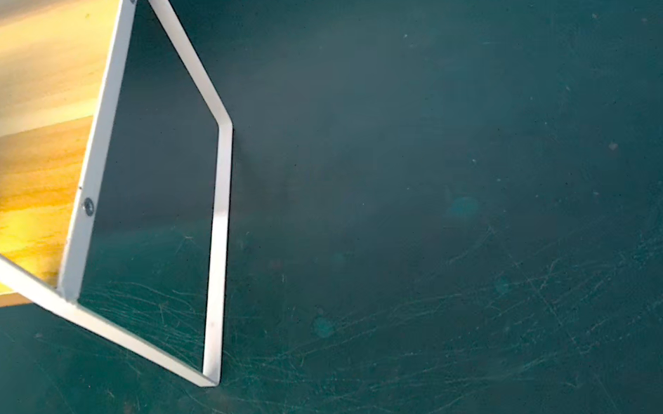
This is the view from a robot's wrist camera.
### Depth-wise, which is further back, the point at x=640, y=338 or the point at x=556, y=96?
The point at x=556, y=96 sits farther back.

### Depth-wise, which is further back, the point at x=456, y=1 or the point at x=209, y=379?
The point at x=456, y=1 sits farther back.

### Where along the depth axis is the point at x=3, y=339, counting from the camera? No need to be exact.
It's roughly 34 cm from the lens.

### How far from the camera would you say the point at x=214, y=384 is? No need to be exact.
The depth is 29 cm.

